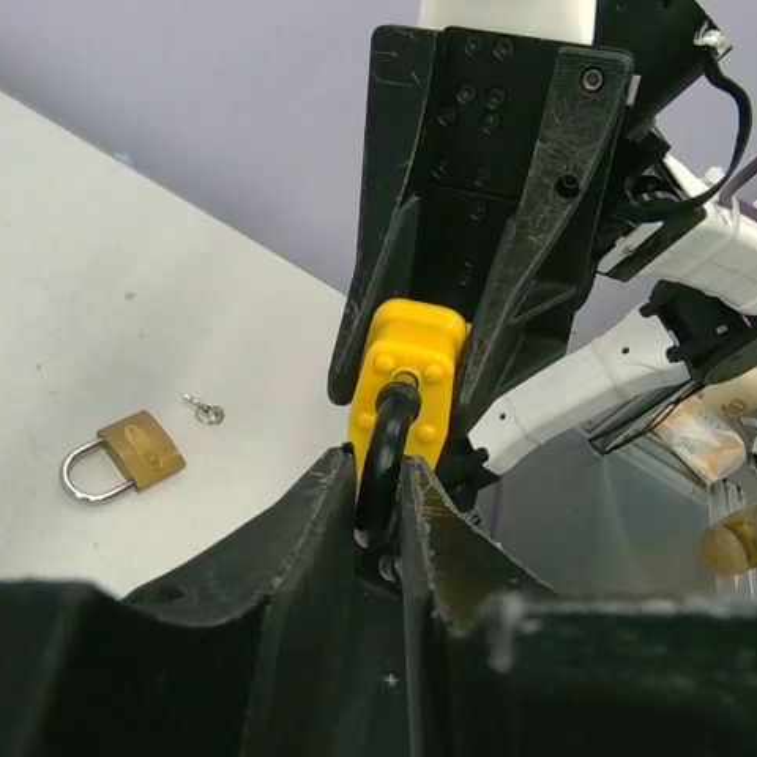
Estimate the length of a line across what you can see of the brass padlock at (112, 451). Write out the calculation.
True span ≈ 6.0 cm
Edges: (101, 429), (132, 489)
Span in pixels = √((132 − 101)² + (489 − 429)²) = 68 px
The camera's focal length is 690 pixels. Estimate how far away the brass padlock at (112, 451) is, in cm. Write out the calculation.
Distance from the camera = focal length × true span ÷ span in pixels = 690 × 6.0 ÷ 68 = 60.9 cm
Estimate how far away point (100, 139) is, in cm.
86.7
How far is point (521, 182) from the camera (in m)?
0.232
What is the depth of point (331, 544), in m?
0.103
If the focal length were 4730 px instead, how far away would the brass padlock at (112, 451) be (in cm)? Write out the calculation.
Distance from the camera = focal length × true span ÷ span in pixels = 4730 × 6.0 ÷ 68 = 417.4 cm
